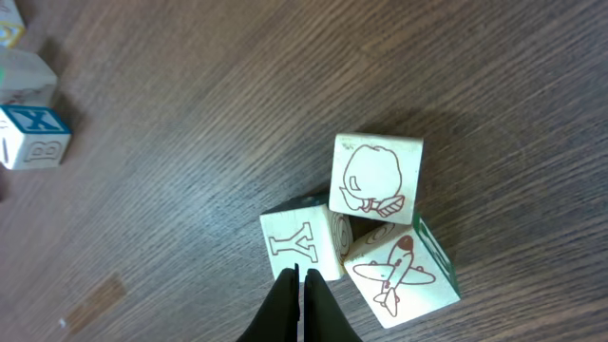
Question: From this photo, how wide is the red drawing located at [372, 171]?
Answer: 20mm.

